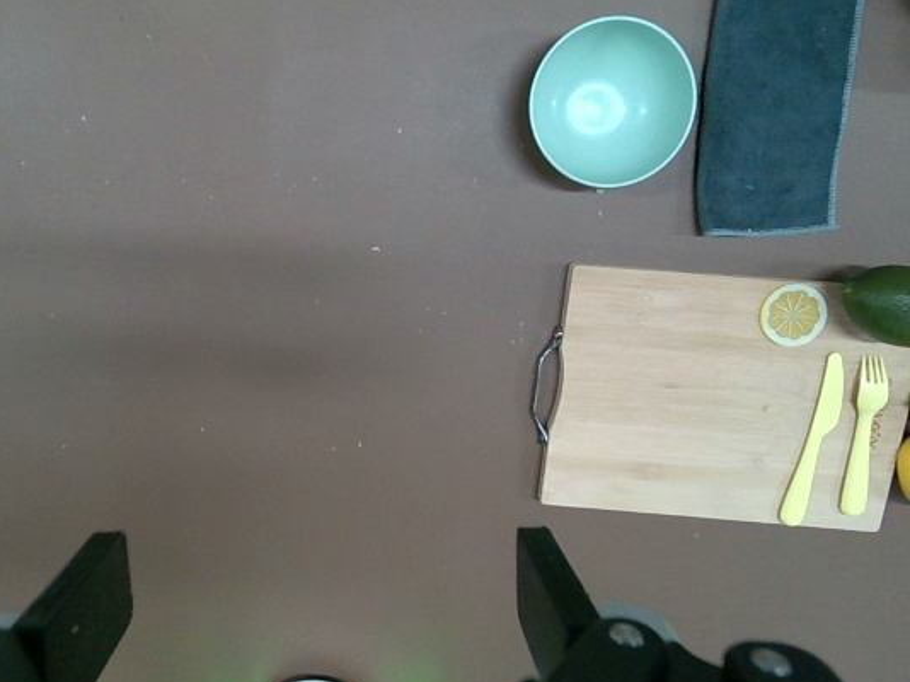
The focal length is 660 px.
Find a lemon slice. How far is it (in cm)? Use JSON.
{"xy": [794, 309], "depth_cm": 58.8}
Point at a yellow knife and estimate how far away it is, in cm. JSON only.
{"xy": [829, 408], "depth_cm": 60.5}
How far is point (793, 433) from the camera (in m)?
0.613
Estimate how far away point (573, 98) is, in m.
0.565
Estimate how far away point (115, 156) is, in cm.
60.4
